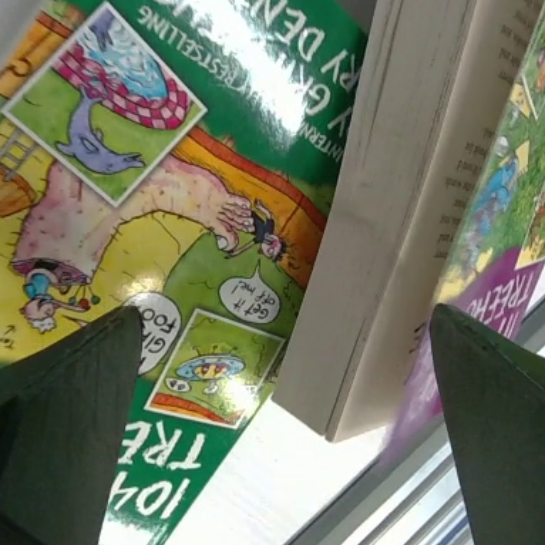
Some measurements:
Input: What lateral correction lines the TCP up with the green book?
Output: Left by 1.5 inches
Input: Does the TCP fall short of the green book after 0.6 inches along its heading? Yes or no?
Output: Yes
